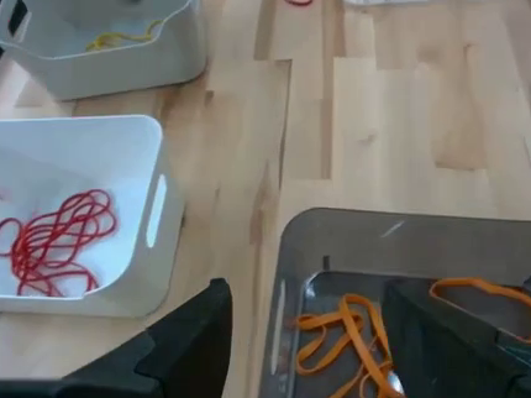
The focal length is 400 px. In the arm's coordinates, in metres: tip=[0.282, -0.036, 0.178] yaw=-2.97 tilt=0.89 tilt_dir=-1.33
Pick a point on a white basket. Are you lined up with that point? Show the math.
White basket: pixel (78, 74)
Going straight down, the gripper lands at: (312, 393)
Gap right in the picture ≈ -0.220 m
Gap up in the picture ≈ 0.295 m
Picture right, in the arm's axes = (cos(yaw), sin(yaw)) = (cos(-2.97), sin(-2.97)) = (-0.985, -0.171)
Picture up, in the arm's axes = (-sin(yaw), cos(yaw)) = (0.171, -0.985)
Move = gap right × picture right + gap up × picture up = -0.220 × (-0.985, -0.171) + 0.295 × (0.171, -0.985) = (0.267, -0.253) m
Target = tip + move = (0.282, -0.036) + (0.267, -0.253) = (0.549, -0.289) m
Distance to move = √(0.267² + (-0.253)²) = 0.368 m
Lined up (within 0.02 m)? 0.368 ≥ 0.02, so no
